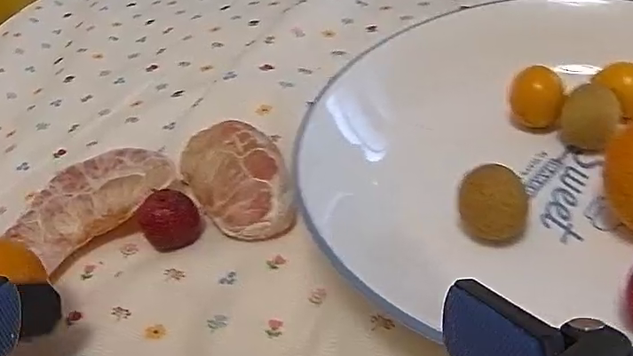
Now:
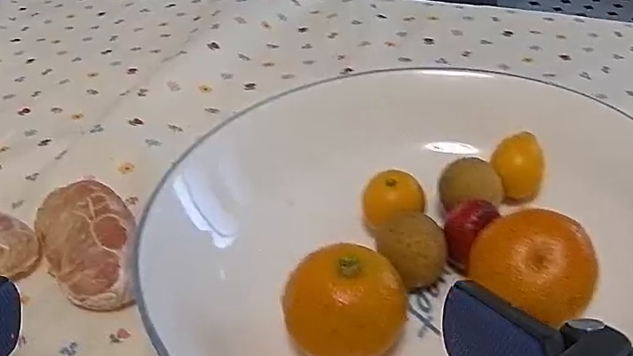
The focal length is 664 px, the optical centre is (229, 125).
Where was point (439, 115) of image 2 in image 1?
[558, 40]
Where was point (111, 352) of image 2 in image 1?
[269, 277]
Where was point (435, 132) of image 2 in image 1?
[556, 56]
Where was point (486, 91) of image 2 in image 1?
[600, 15]
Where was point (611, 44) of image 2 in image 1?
out of view
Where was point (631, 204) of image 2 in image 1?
out of view
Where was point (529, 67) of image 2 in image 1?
out of view
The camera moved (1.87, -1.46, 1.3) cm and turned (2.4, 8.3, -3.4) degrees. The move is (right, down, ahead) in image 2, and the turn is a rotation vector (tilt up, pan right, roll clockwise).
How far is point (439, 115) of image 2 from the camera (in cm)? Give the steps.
Match in image 1: (558, 40)
Lens distortion: too large to triangulate
Depth ≈ 28.4 cm
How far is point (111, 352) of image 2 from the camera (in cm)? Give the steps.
Match in image 1: (269, 277)
Lens distortion: too large to triangulate
Depth ≈ 22.3 cm
